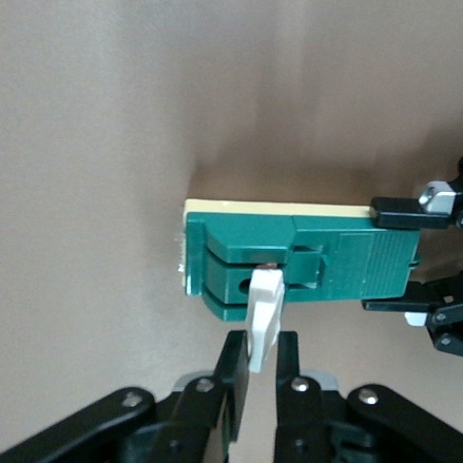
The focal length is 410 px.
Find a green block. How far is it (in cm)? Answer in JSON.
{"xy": [331, 257], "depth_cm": 20.4}
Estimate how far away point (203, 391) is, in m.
0.115
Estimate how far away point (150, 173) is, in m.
0.202
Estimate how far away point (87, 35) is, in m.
0.173
